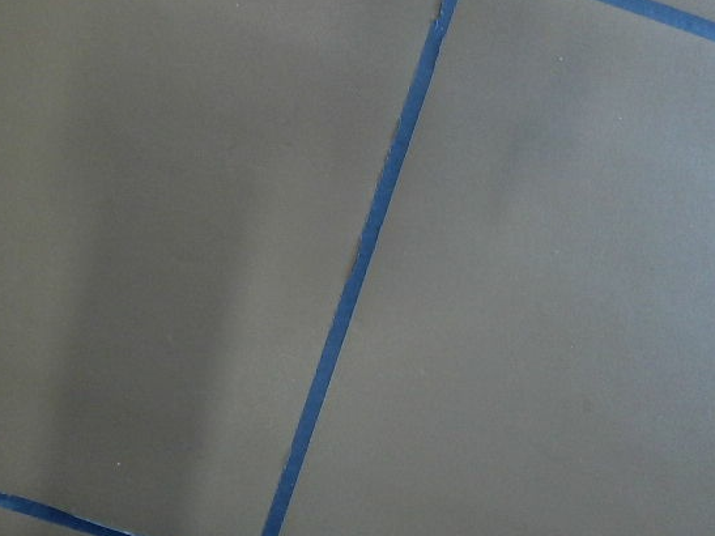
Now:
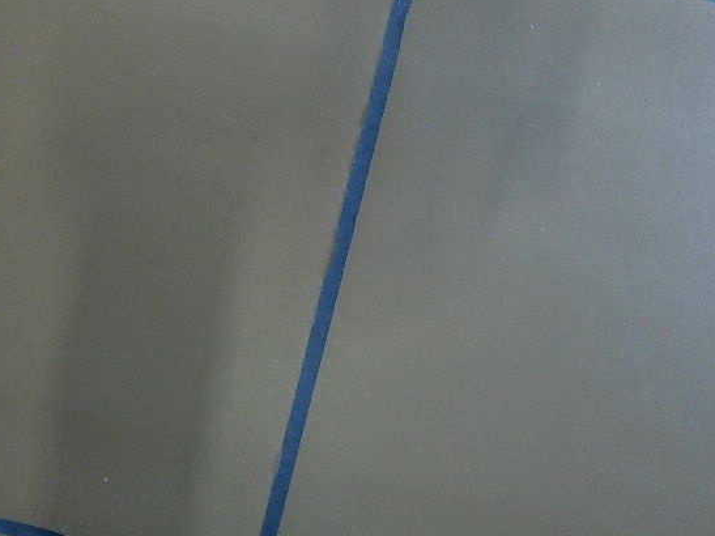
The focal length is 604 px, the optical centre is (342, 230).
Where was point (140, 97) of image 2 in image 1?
[183, 97]
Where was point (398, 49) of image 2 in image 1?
[432, 70]
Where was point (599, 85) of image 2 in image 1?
[620, 119]
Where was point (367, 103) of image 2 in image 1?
[399, 120]
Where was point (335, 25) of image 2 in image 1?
[374, 43]
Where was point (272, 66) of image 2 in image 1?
[311, 77]
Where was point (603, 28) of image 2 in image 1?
[627, 65]
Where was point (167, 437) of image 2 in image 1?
[181, 426]
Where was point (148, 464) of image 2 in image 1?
[160, 452]
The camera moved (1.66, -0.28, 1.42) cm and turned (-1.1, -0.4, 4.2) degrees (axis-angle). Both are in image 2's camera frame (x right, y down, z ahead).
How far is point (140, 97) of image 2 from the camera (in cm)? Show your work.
In image 1: (183, 97)
Lens distortion: small
With the camera's turn undone = (183, 97) rotated by (1.1, 0.4, -4.2) degrees = (177, 97)
Disparity in x = 177 - 140 = 37 px
Pixels from centre = 177 - 342 = -165 px
Depth = (focal length * move right - pixels from centre * move ahead) / disparity = (604 * 1.66 - (-165) * 1.42) / 37 = (1002.64 - (-234.3)) / 37 = 1236.94 / 37 = 33.4 cm
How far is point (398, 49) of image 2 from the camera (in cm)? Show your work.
In image 1: (432, 70)
Lens distortion: small
With the camera's turn undone = (432, 70) rotated by (1.1, 0.4, -4.2) degrees = (424, 51)
Disparity in x = 424 - 398 = 26 px
Pixels from centre = 424 - 342 = 82 px
Depth = (focal length * move right - pixels from centre * move ahead) / disparity = (604 * 1.66 - 82 * 1.42) / 26 = (1002.64 - 116.44) / 26 = 886.2 / 26 = 34.1 cm
